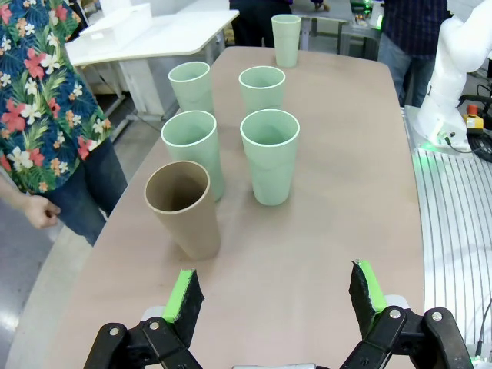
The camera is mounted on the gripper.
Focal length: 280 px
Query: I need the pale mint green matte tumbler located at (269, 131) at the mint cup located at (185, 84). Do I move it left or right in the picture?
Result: Left.
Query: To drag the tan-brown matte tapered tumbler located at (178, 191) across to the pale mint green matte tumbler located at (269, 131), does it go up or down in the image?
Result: Up.
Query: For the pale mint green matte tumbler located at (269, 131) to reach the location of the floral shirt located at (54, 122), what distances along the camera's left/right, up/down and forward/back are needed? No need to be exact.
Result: 53 cm to the left; 7 cm up; 12 cm forward.
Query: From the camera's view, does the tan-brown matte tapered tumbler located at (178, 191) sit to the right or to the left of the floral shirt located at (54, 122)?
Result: Right.
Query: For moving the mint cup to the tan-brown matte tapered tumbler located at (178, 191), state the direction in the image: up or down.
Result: Down.
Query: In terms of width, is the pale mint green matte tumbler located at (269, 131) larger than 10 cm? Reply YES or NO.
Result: NO.
